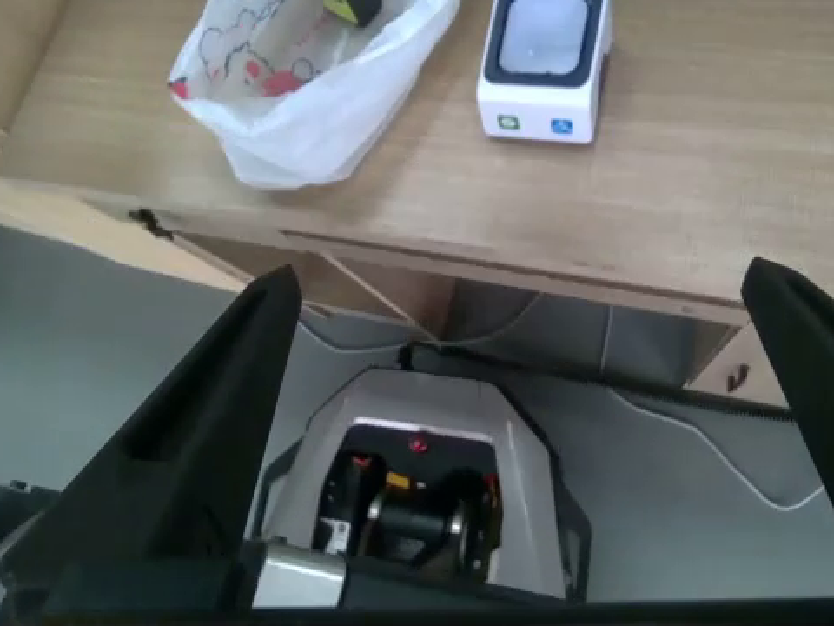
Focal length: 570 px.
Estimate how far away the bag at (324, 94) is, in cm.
47.7
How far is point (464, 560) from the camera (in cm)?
100.0
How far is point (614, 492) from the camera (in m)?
1.108
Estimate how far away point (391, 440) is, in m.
1.009
